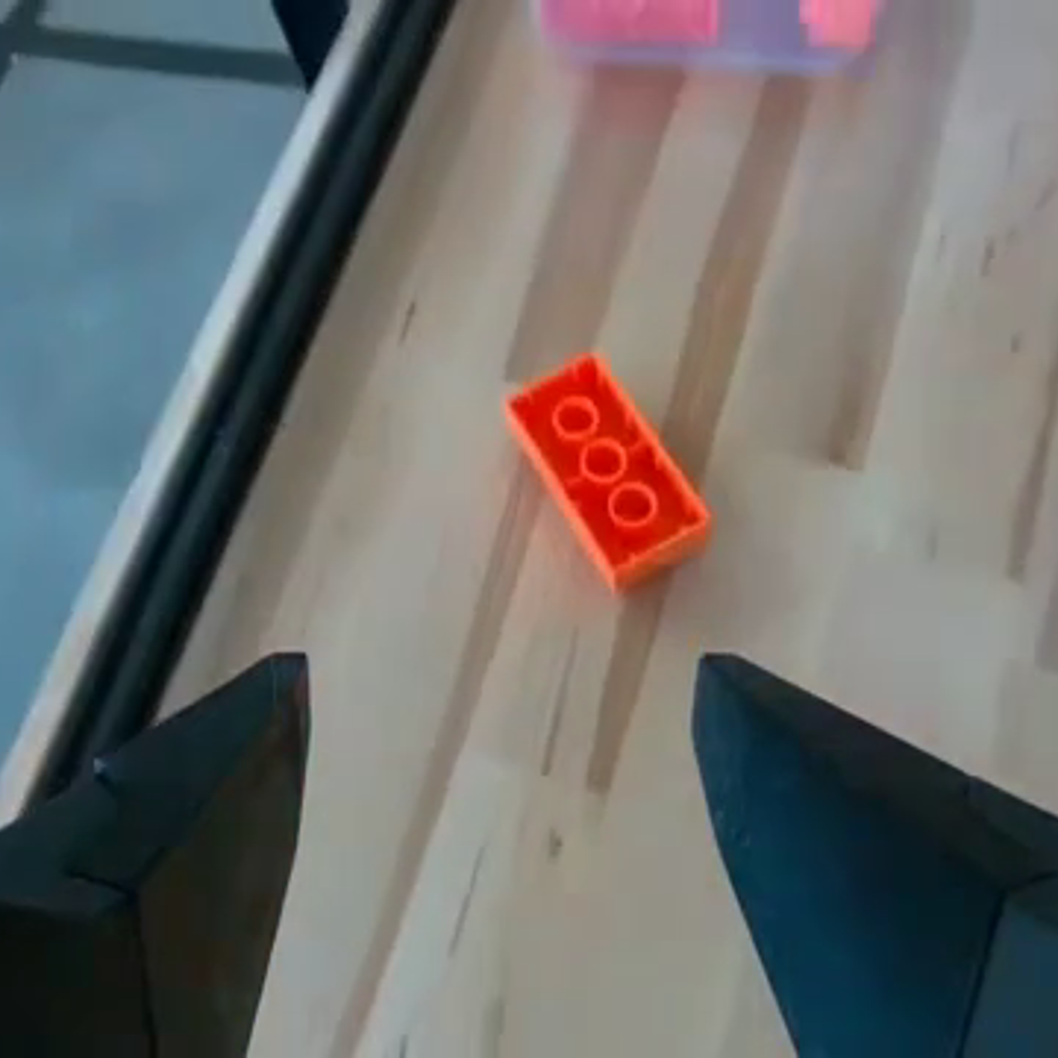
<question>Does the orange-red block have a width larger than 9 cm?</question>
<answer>nope</answer>
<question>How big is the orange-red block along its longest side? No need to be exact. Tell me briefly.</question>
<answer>Estimated 7 cm.</answer>
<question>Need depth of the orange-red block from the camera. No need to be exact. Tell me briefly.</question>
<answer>Maybe 28 cm.</answer>
